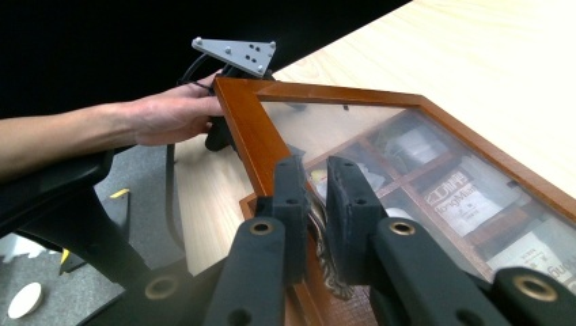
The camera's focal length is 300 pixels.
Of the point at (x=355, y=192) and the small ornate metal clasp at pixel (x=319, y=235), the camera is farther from the small ornate metal clasp at pixel (x=319, y=235).
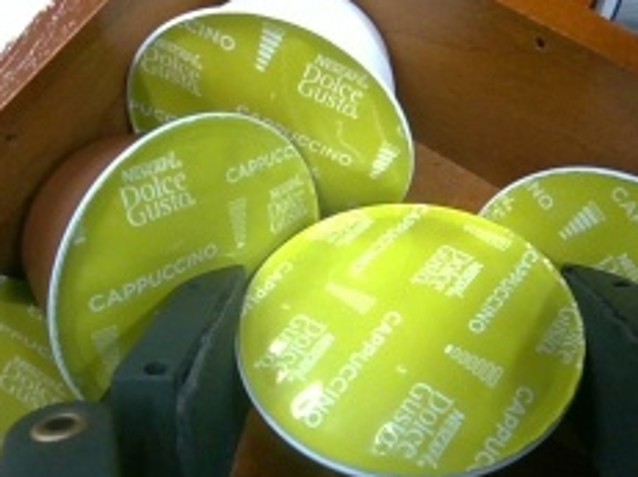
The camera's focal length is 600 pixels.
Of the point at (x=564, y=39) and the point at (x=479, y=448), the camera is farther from the point at (x=564, y=39).
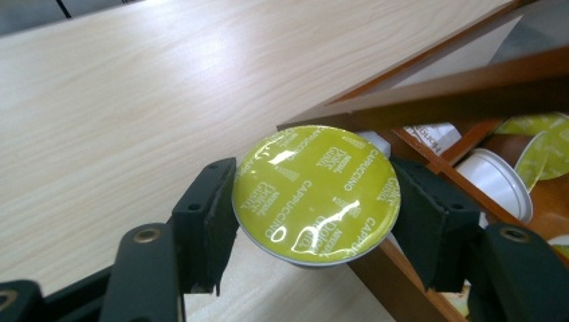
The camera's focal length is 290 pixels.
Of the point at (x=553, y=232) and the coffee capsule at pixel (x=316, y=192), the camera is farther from the point at (x=553, y=232).
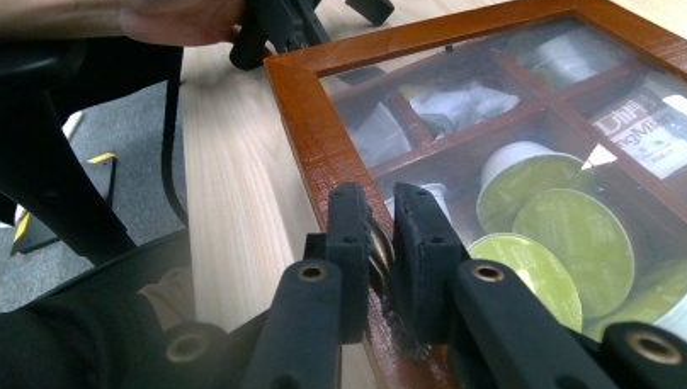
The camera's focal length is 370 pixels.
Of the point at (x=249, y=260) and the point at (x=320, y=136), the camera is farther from the point at (x=249, y=260).
